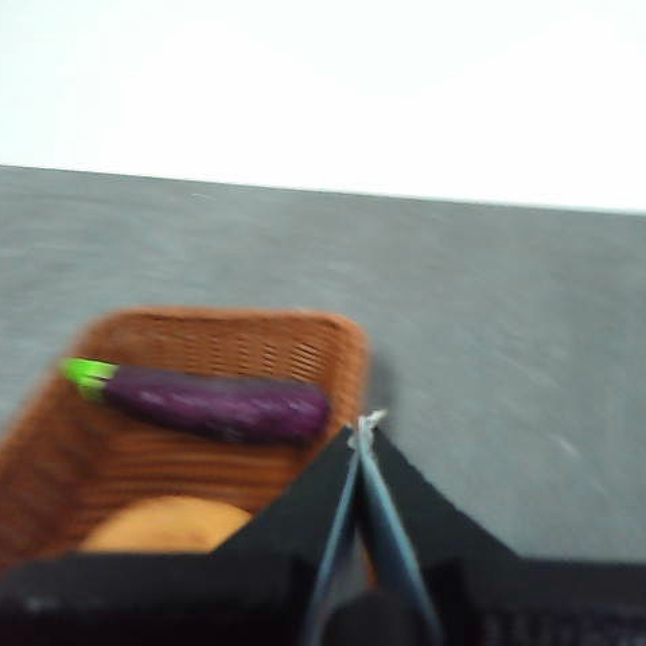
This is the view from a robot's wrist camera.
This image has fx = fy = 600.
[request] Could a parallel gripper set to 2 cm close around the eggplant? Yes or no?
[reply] No
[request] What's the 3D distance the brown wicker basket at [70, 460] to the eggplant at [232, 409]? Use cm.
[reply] About 10.5 cm apart.
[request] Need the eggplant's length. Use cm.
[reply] 14.9 cm end to end.
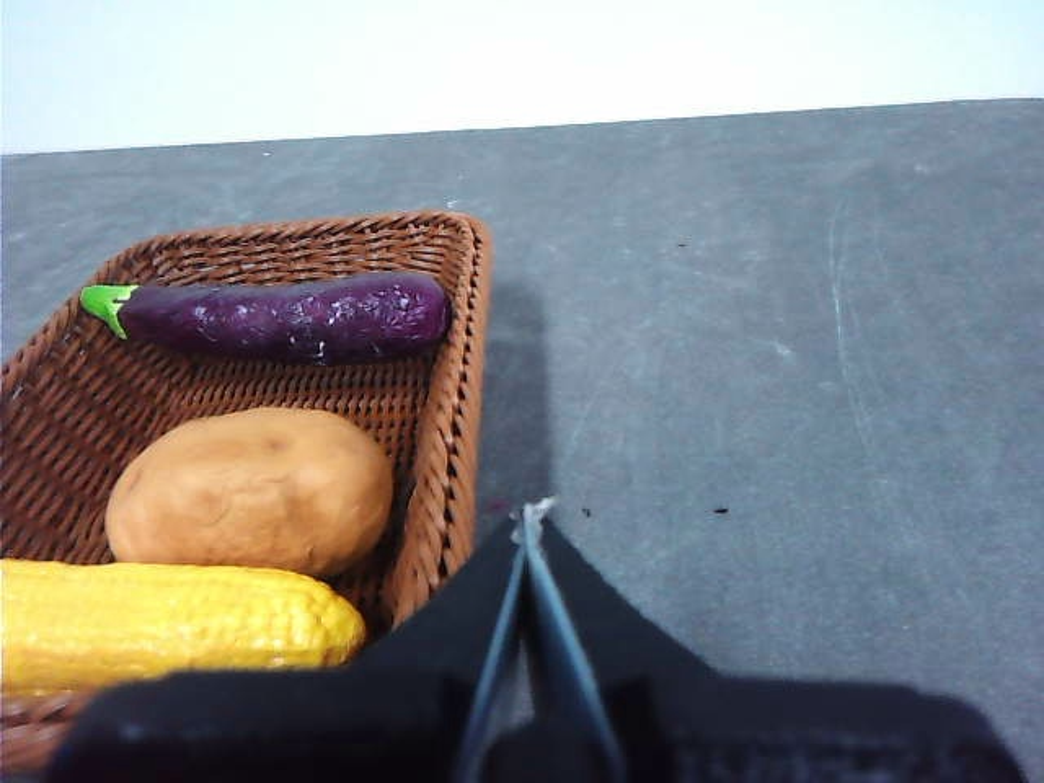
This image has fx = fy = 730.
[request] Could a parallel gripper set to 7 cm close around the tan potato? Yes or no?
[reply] Yes
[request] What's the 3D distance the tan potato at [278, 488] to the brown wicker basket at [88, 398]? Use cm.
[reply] About 14.3 cm apart.
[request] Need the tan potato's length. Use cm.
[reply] 8.6 cm end to end.
